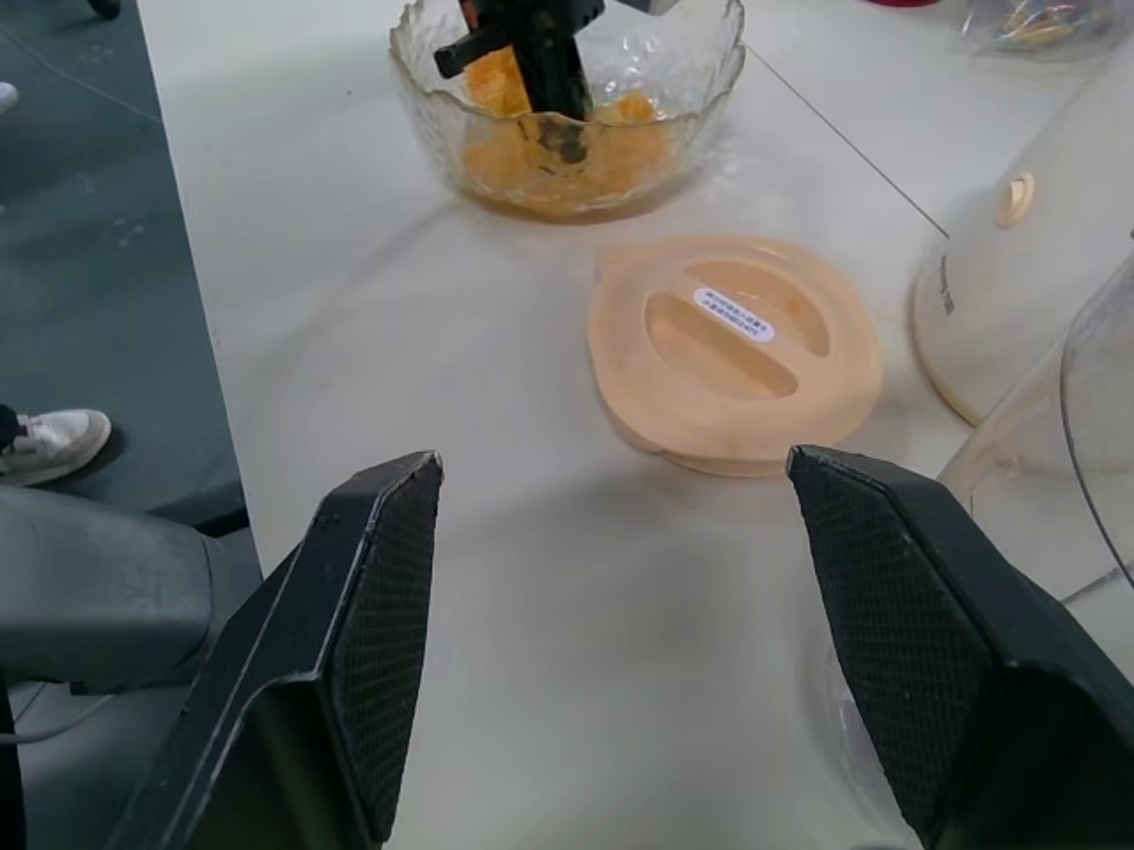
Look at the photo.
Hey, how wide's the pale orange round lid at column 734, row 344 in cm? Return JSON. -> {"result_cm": 12.2}
